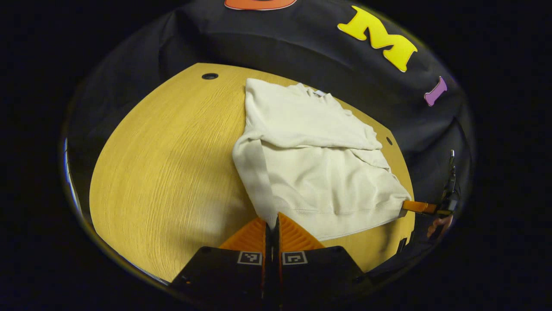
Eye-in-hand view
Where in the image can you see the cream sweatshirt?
(315, 160)

